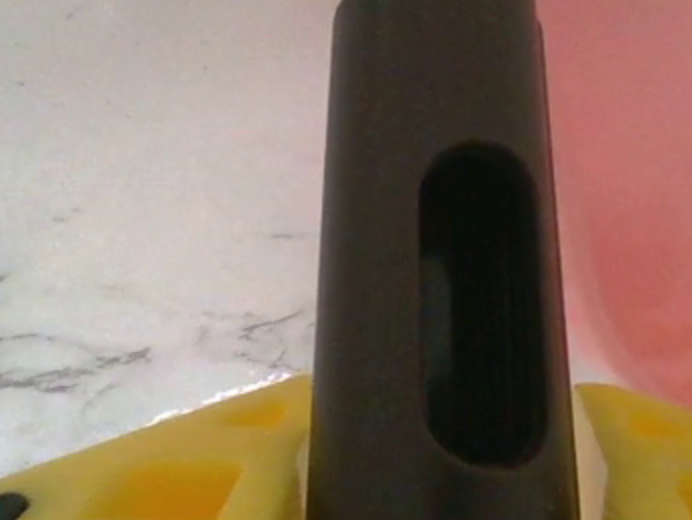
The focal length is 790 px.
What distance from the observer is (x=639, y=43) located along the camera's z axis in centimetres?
20.1

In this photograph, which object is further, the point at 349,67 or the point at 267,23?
the point at 267,23

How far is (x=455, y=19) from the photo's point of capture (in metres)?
0.078

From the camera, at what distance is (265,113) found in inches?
6.45

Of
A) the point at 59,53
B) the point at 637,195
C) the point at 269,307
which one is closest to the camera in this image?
the point at 59,53

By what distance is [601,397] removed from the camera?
86 mm

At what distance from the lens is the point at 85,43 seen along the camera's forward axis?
0.147 meters

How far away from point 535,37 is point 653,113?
144mm

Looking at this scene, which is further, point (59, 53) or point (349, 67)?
point (59, 53)

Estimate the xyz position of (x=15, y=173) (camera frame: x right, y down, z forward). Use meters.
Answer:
(-0.059, -0.016, 0.149)

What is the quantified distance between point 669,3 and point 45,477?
19.4cm

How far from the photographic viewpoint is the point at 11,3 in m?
0.141

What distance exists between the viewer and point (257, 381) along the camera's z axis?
0.178m

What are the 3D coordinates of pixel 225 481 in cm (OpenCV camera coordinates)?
(-1.1, 2.0, 7.5)

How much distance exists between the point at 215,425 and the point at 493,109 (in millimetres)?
43

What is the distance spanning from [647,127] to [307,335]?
4.35 inches

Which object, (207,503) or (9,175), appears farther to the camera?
(9,175)

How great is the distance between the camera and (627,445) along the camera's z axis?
76mm

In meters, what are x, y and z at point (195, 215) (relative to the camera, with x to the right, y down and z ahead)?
(-0.030, -0.009, 0.163)

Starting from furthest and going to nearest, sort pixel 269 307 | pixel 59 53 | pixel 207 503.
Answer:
1. pixel 269 307
2. pixel 59 53
3. pixel 207 503

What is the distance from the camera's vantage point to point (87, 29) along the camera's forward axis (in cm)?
14.7

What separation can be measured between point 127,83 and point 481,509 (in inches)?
4.49
